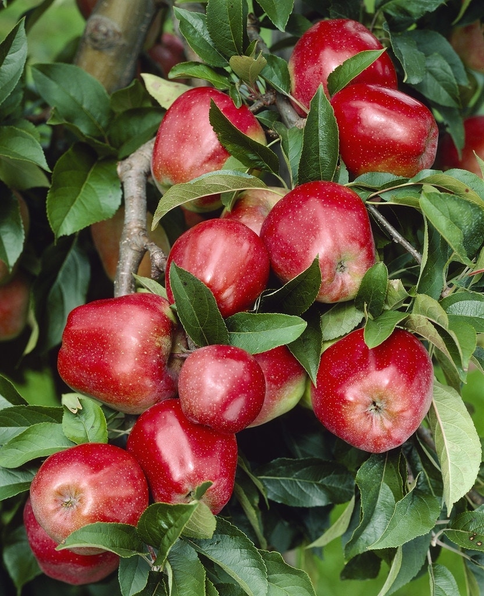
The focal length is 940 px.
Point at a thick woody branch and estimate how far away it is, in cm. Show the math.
Position in the image: (135, 220)
Opposite edges: (131, 293), (142, 145)
Size in pixels = sqrt((142 - 131)^2 + (293 - 145)^2) = 148 px
Actual size: about 10.6 cm
Distance = focal length * actual size / size in pixels = 940 * 10.6 / 148 = 67.3 cm
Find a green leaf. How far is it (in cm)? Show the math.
Position in the image: (205, 189)
Opposite edges: (159, 203), (255, 176)
Size in pixels = sqrt((255 - 159)^2 + (203 - 176)^2) = 100 px
Actual size: about 6.2 cm
Distance = focal length * actual size / size in pixels = 940 * 6.2 / 100 = 58.3 cm
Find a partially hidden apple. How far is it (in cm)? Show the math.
Position in the image: (121, 351)
Opposite edges: (61, 344), (178, 360)
Size in pixels = sqrt((178 - 61)^2 + (360 - 344)^2) = 118 px
Actual size: about 7.3 cm
Distance = focal length * actual size / size in pixels = 940 * 7.3 / 118 = 58.2 cm
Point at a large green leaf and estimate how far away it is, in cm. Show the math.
Position in the image: (81, 191)
Opposite edges: (57, 237), (97, 157)
Size in pixels = sqrt((97 - 57)^2 + (237 - 157)^2) = 89 px
Actual size: about 6.8 cm
Distance = focal length * actual size / size in pixels = 940 * 6.8 / 89 = 71.8 cm
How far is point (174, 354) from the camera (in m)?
0.594
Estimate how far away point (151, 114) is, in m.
0.766
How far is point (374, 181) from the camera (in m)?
0.593
